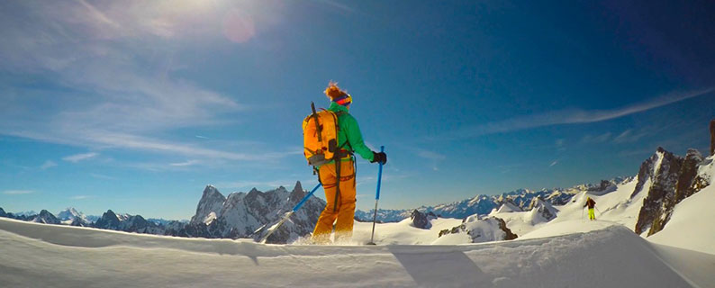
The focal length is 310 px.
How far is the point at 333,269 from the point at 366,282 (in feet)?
0.99

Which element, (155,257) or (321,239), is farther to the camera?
(321,239)

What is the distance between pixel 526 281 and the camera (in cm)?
281

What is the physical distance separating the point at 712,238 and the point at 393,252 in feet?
53.9

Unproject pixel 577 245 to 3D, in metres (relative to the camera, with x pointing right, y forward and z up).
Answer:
(2.80, 3.93, -1.29)

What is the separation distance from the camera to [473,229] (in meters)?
79.9

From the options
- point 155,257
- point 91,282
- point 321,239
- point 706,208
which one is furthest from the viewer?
point 706,208

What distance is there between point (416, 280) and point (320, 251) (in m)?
0.90

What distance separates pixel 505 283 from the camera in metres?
2.71

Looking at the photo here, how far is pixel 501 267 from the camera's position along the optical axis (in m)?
2.97

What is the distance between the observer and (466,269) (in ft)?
9.28

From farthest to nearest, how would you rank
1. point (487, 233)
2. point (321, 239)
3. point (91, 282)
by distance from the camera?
point (487, 233) → point (321, 239) → point (91, 282)

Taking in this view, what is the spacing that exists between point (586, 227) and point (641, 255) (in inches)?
54.6

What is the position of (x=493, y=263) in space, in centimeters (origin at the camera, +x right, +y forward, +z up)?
(133, 304, -117)

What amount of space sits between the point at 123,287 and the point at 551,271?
142 inches

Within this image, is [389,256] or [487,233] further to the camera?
[487,233]

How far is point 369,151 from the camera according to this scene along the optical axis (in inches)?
224

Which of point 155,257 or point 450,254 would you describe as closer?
point 155,257

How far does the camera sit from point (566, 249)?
3.68 meters

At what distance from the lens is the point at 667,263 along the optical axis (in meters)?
4.69

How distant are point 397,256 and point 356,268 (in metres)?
0.53

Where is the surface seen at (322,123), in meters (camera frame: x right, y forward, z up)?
(-0.60, 5.38, 0.35)

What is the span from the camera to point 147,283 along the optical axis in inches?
75.5
